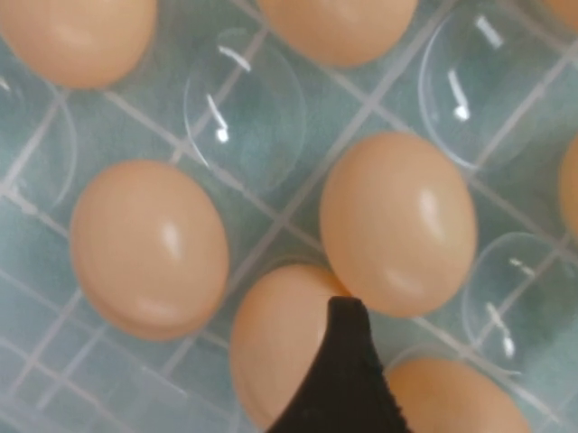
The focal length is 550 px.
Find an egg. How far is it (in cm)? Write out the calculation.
Pixel: (149, 250)
Edge pixels: (115, 165), (183, 334)
Size in the image = sqrt((183 - 115)**2 + (334 - 165)**2) = 182 px
Actual size ~ 5.0 cm
Depth = focal length * actual size / size in the image = 550 * 5.0 / 182 = 15.1 cm
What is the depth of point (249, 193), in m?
0.18
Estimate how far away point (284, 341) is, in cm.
15.1
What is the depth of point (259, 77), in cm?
17.1
